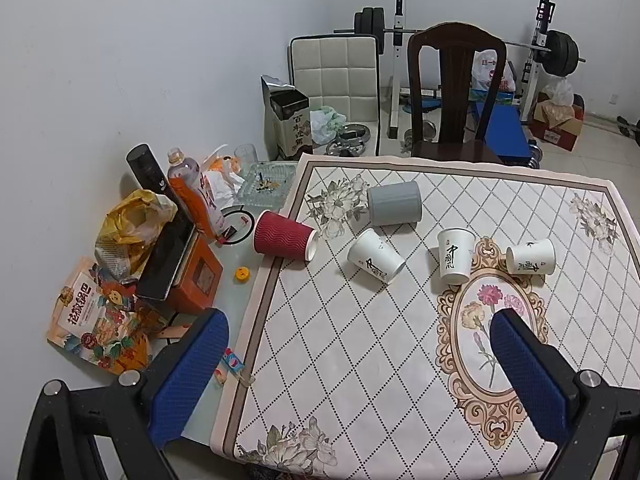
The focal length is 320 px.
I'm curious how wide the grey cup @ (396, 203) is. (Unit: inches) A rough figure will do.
4 in
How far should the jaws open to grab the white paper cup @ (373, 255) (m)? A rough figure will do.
0.06 m
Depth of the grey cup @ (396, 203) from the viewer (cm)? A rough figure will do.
61 cm
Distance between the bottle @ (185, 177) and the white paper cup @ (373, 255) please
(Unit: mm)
377 mm
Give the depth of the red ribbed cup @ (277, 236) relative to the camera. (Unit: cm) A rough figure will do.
57 cm
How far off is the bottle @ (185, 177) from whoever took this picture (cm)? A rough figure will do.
54 cm
